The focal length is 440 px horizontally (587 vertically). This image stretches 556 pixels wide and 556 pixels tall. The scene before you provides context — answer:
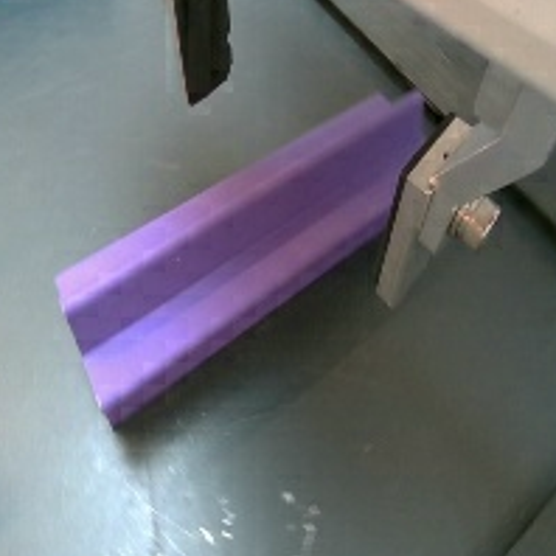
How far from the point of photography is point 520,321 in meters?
0.185

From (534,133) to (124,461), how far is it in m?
0.139

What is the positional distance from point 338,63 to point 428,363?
14.7 cm

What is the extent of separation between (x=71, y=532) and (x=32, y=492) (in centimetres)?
1.7

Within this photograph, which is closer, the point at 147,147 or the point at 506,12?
the point at 506,12

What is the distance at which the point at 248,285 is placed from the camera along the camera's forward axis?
15.0 cm

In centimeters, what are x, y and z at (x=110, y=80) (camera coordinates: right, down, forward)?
(-9.2, -8.2, 23.5)

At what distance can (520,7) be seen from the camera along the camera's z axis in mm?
63

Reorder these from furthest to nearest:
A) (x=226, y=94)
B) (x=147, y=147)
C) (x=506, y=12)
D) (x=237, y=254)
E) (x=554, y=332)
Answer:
1. (x=226, y=94)
2. (x=147, y=147)
3. (x=554, y=332)
4. (x=237, y=254)
5. (x=506, y=12)

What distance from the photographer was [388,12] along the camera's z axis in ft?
0.815

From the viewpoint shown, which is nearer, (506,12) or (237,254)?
(506,12)

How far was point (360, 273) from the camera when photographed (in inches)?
7.48

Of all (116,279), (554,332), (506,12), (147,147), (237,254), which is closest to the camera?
(506,12)

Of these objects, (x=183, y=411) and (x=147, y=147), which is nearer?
(x=183, y=411)

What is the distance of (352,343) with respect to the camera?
175 mm

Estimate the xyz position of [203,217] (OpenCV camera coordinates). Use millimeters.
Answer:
(-25, -15, 144)

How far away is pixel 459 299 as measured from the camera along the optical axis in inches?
7.39

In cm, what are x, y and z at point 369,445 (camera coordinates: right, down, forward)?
(3.2, 4.4, 15.8)

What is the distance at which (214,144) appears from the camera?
0.218 metres

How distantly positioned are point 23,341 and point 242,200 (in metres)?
0.094

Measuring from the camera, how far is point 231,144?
0.219m

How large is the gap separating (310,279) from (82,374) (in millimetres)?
88

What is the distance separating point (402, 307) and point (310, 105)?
0.334ft
